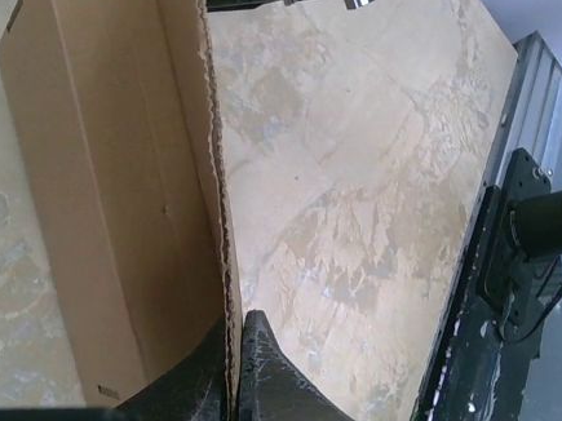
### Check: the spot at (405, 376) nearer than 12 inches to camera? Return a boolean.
False

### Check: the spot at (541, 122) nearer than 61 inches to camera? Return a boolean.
True

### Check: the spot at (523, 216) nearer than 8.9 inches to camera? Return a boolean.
False

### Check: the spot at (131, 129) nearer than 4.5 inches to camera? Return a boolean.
False

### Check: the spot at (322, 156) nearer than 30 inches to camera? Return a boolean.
True

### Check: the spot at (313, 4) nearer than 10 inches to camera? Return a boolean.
False

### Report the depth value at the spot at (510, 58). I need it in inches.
25.1 inches.

